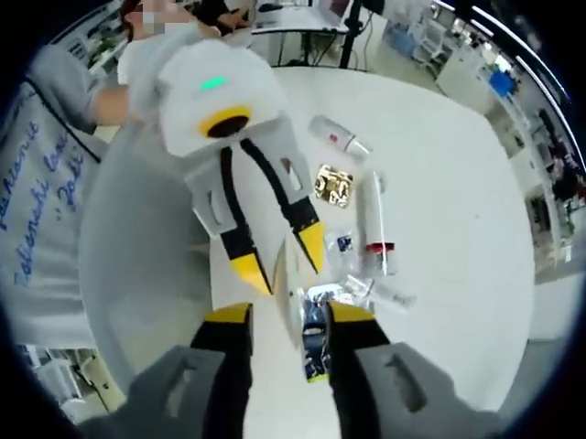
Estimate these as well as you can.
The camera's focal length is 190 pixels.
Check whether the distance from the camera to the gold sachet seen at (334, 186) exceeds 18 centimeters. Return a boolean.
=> true
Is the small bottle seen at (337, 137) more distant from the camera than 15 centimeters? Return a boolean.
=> true
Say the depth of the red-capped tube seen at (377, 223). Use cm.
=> 26.8
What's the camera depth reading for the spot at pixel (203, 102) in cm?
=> 6.3
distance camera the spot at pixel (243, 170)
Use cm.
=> 31.7
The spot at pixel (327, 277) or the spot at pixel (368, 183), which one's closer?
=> spot at pixel (327, 277)
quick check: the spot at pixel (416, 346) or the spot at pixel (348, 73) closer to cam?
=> spot at pixel (416, 346)
